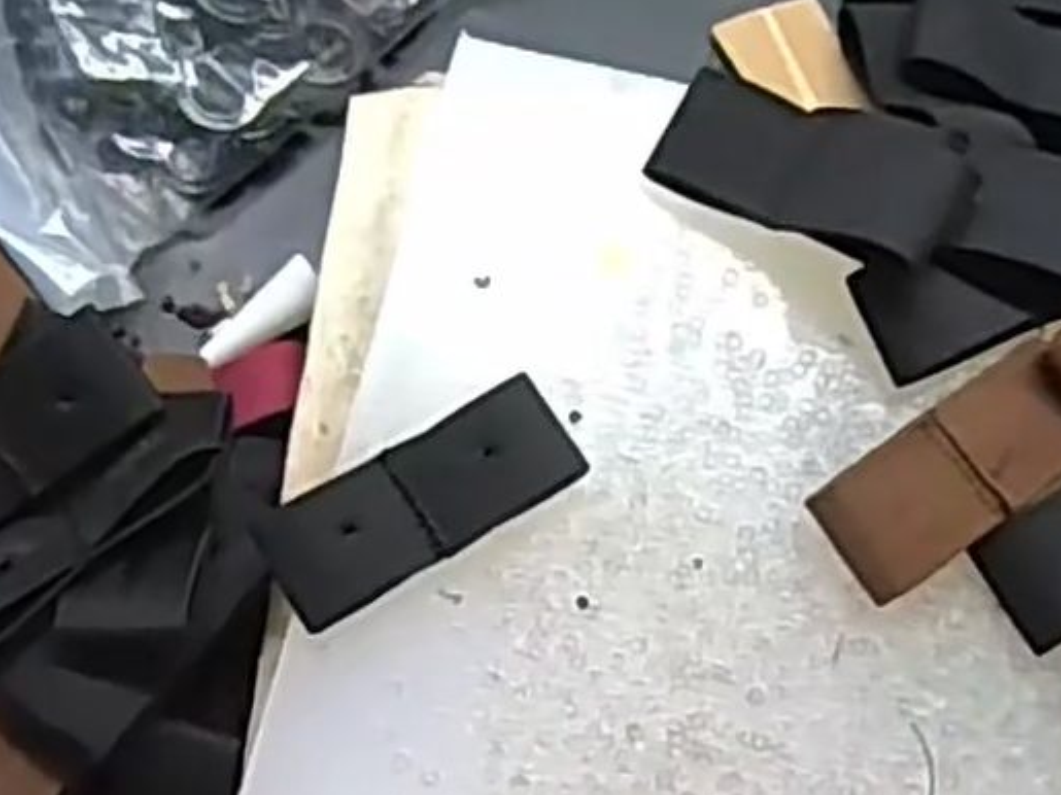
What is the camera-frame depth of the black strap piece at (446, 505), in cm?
28.5
